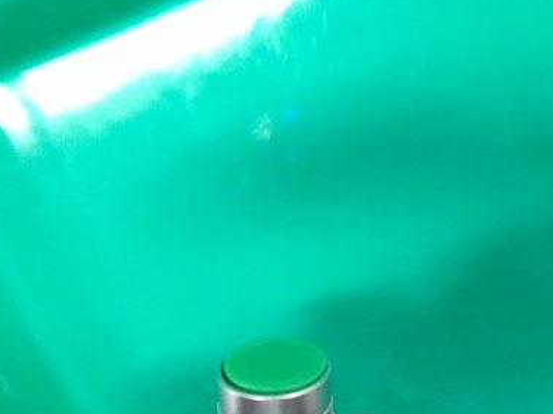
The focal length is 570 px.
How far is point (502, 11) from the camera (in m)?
0.17
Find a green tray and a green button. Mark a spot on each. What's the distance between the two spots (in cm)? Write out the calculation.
Green tray: pixel (460, 142), depth ≈ 17.6 cm
Green button: pixel (277, 366), depth ≈ 13.4 cm
Gap across the image ≈ 8.1 cm
Depth gap = 17.6 - 13.4 = 4.2 cm
Distance = sqrt(gap across the image^2 + depth gap^2) = sqrt(8.1^2 + 4.2^2) = 9.1 cm
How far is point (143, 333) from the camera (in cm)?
19.1
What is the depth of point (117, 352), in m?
0.19
